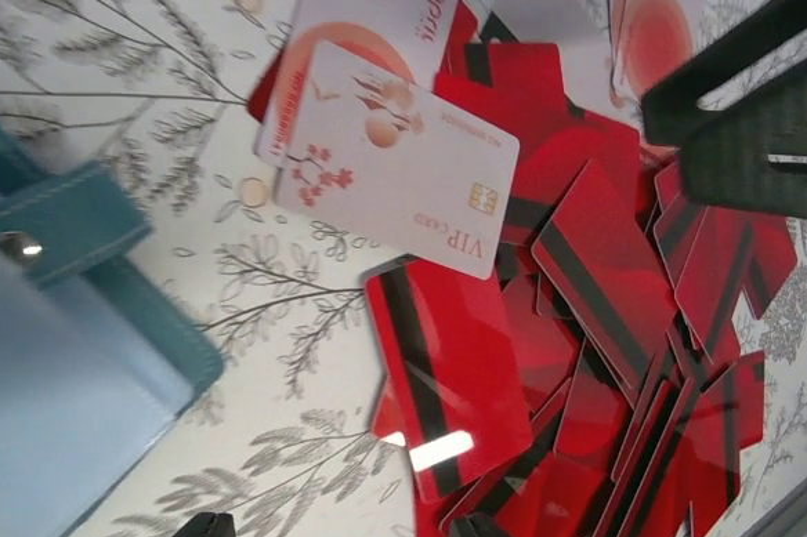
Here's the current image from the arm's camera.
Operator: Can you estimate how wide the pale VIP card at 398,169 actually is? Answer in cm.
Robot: 5.4
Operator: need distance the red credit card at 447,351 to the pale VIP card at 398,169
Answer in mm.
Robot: 65
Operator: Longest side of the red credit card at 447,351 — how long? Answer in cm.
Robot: 8.4
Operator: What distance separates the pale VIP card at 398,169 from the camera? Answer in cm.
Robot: 19.7
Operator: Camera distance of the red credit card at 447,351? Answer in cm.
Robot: 21.3
